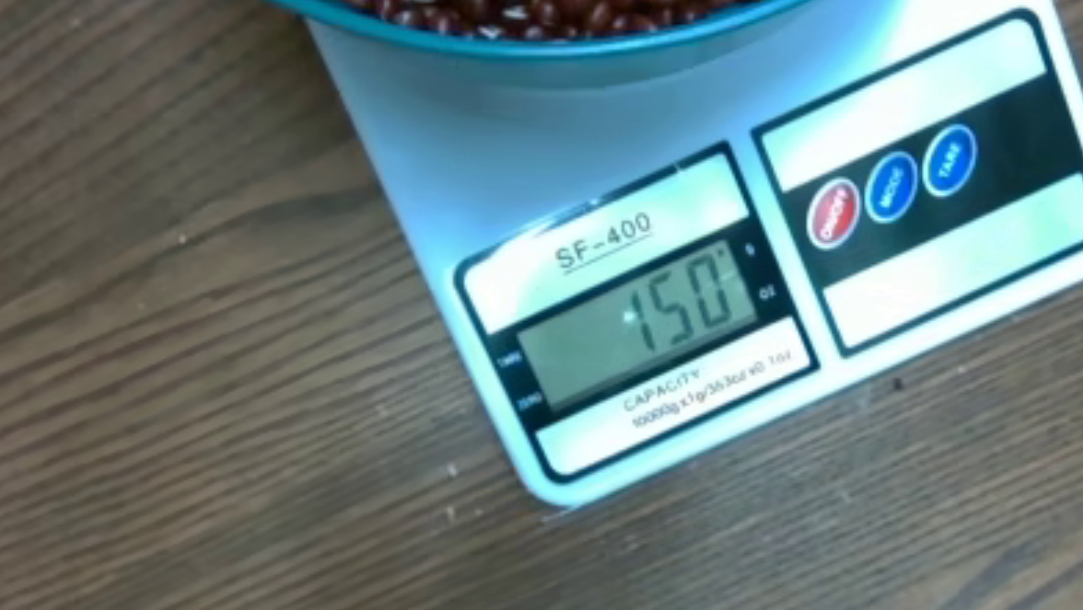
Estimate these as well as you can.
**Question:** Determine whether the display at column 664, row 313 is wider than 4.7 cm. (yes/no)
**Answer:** no

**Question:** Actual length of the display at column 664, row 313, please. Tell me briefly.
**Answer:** Looks like 5.2 cm.

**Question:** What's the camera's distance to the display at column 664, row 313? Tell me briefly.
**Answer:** Roughly 20.5 cm from the viewpoint.

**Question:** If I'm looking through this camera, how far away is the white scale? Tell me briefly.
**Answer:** Roughly 20.3 cm from the viewpoint.

